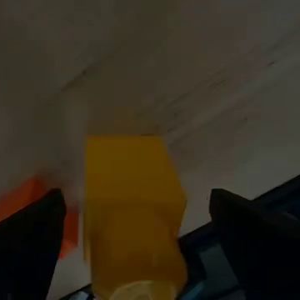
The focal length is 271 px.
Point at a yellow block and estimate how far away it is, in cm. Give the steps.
Pixel: (131, 196)
Opposite edges: (83, 217), (183, 217)
Size in pixels = 183 - 83 = 100 px
Actual size: about 3.1 cm
Distance from the camera = focal length * actual size / size in pixels = 271 * 3.1 / 100 = 8.4 cm
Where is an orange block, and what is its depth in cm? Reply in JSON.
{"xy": [11, 203], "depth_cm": 11.7}
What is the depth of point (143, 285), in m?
0.07
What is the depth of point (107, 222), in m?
0.08
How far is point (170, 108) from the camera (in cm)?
10.6
